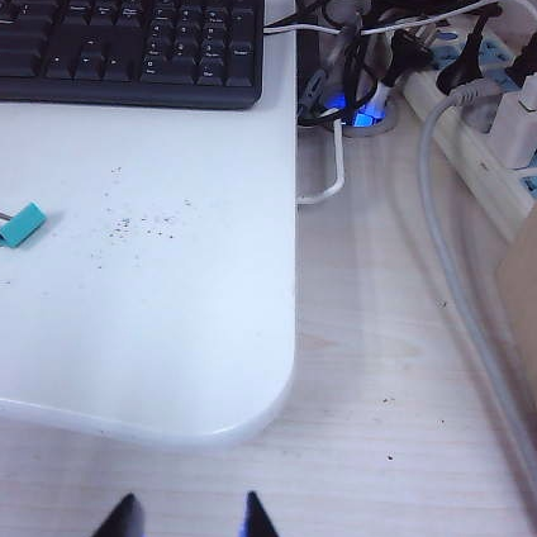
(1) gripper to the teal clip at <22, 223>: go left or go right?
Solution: Left.
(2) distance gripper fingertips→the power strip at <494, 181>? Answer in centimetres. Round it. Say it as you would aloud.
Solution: Thirty-seven centimetres.
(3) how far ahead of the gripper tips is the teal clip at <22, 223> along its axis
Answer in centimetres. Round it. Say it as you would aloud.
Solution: Twenty-one centimetres.
